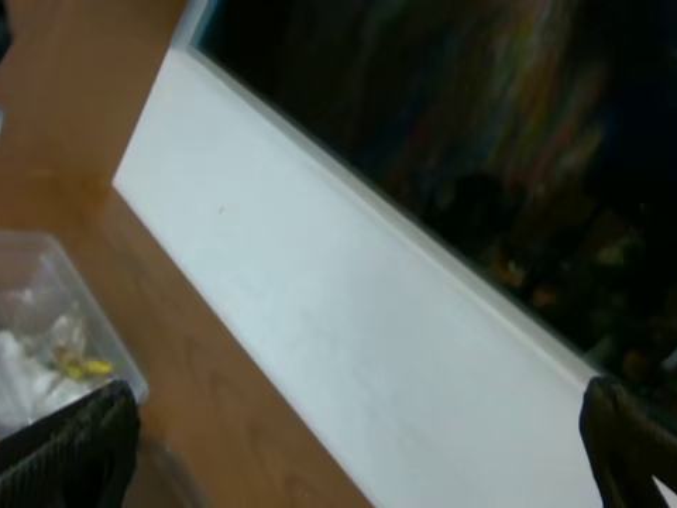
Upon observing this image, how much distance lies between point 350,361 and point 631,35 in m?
0.624

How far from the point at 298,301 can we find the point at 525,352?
0.376m

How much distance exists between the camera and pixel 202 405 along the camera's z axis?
70.2 centimetres

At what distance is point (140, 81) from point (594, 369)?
1.007 meters

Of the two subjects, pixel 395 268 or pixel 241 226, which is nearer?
pixel 395 268

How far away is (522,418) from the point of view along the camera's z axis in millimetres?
589

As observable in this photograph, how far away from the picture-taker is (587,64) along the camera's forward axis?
2.128ft

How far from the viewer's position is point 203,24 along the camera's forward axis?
3.257ft

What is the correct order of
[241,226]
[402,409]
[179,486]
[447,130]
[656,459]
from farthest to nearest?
[241,226]
[447,130]
[402,409]
[179,486]
[656,459]

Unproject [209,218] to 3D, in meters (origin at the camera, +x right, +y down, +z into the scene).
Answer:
(-0.257, -0.072, 0.920)

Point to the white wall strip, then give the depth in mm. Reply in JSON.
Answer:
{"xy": [367, 340], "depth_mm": 718}

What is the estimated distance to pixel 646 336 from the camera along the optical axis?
60.3 centimetres

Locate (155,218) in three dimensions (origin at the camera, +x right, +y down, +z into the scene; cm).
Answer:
(-40.3, -8.0, 101.8)

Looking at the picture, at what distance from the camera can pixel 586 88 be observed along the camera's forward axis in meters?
0.649

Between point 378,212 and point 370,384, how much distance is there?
269 millimetres

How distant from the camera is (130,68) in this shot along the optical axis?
3.144ft

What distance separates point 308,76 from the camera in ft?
3.042

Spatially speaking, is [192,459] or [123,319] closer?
[192,459]
